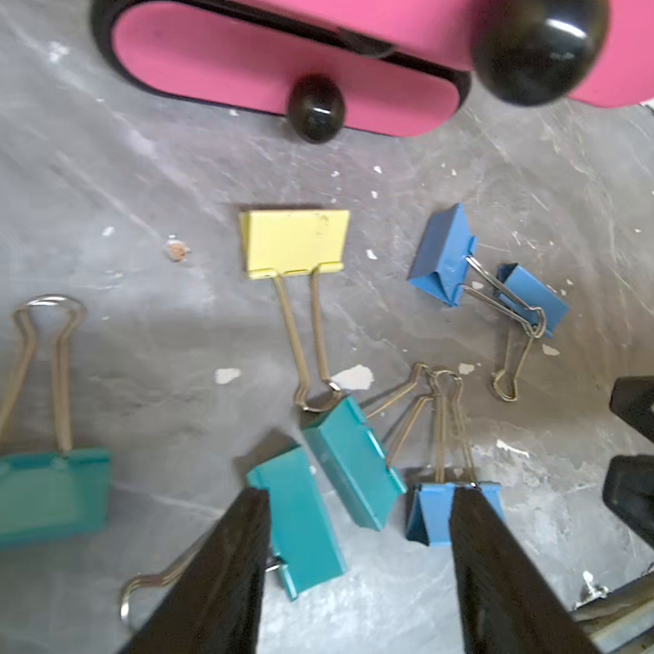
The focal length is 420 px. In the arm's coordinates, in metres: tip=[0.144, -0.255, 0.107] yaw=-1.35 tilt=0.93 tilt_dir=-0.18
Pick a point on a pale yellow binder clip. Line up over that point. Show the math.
Pale yellow binder clip: pixel (294, 241)
Where the gripper would land: (240, 478)
Gap right in the image ≈ 0.013 m
Gap up in the image ≈ 0.102 m
Image right, in the arm's axes = (cos(yaw), sin(yaw)) = (cos(-1.35), sin(-1.35)) = (0.219, -0.976)
Image up, in the arm's axes = (-sin(yaw), cos(yaw)) = (0.976, 0.219)
Move = gap right · image right + gap up · image up = 0.013 · (0.219, -0.976) + 0.102 · (0.976, 0.219) = (0.102, 0.010) m
Goal = tip + move = (0.144, -0.255) + (0.102, 0.010) = (0.246, -0.245) m
Length of the move = √(0.102² + 0.010²) = 0.102 m
Lined up already (within 0.02 m)? 0.102 ≥ 0.02, so no
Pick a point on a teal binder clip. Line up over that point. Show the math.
Teal binder clip: pixel (307, 550)
Where the gripper would land: (240, 478)
Gap right in the image ≈ 0.027 m
Gap up in the image ≈ -0.026 m
Image right, in the arm's axes = (cos(yaw), sin(yaw)) = (cos(-1.35), sin(-1.35)) = (0.219, -0.976)
Image up, in the arm's axes = (-sin(yaw), cos(yaw)) = (0.976, 0.219)
Move = gap right · image right + gap up · image up = 0.027 · (0.219, -0.976) + (-0.026) · (0.976, 0.219) = (-0.019, -0.032) m
Goal = tip + move = (0.144, -0.255) + (-0.019, -0.032) = (0.125, -0.287) m
Length of the move = √((-0.019)² + (-0.032)²) = 0.037 m
Lined up already (within 0.02 m)? 0.037 ≥ 0.02, so no
